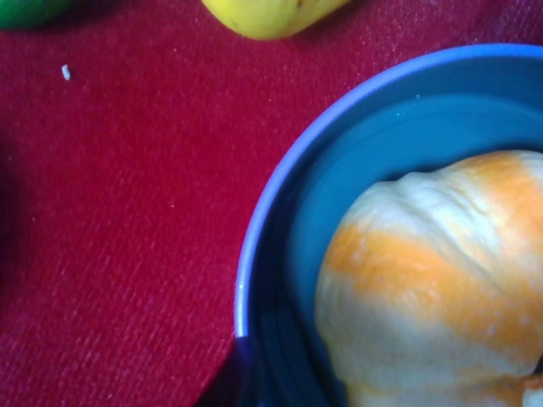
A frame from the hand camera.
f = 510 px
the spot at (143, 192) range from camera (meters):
0.171
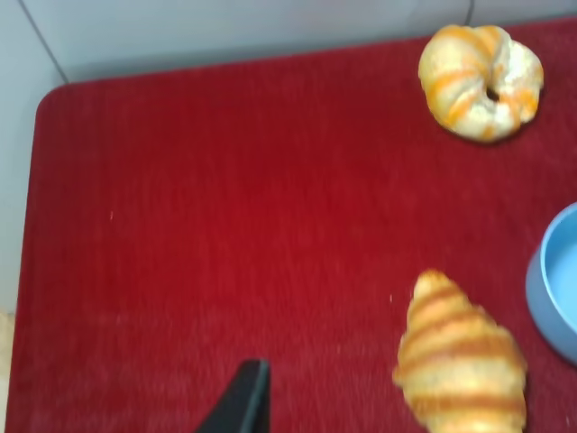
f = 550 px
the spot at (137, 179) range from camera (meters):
0.469
